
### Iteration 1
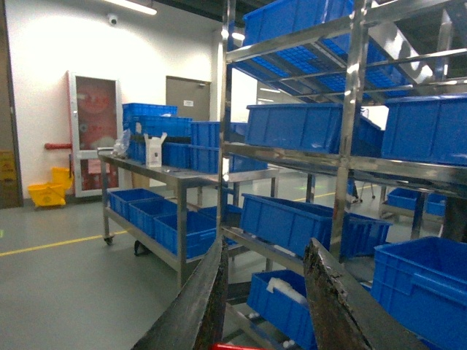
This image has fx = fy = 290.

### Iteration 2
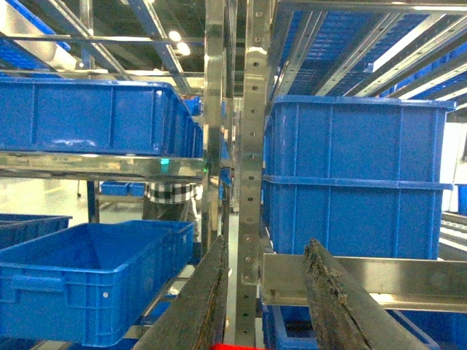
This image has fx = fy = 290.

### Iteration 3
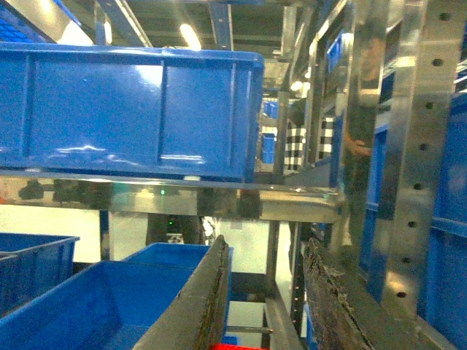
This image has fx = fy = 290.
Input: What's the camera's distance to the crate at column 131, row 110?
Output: 40.1cm
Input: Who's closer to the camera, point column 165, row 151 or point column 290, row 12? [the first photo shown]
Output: Point column 290, row 12
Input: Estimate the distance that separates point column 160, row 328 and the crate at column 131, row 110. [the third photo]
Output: 38.5cm
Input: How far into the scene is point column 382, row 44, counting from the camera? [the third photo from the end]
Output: 96.0cm
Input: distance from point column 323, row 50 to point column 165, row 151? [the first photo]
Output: 138.3cm
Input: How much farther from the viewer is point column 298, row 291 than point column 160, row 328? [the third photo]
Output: 104.4cm
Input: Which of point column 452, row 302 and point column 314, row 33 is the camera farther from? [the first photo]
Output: Point column 314, row 33
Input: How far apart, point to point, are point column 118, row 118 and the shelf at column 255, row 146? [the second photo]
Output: 33.5cm
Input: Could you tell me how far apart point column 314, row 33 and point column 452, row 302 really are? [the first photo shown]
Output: 87.9cm
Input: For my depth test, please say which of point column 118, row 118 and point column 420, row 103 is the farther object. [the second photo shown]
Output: Point column 118, row 118
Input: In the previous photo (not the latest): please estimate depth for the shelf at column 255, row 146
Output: 66.9cm
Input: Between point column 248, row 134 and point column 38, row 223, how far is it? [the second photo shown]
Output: 105.5cm
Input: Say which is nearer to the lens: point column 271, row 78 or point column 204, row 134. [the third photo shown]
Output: Point column 204, row 134
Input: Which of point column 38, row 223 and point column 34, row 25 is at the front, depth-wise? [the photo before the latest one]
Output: Point column 34, row 25
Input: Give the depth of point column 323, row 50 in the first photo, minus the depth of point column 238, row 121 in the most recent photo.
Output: 69.5cm
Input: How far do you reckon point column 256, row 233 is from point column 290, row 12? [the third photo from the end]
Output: 92.3cm
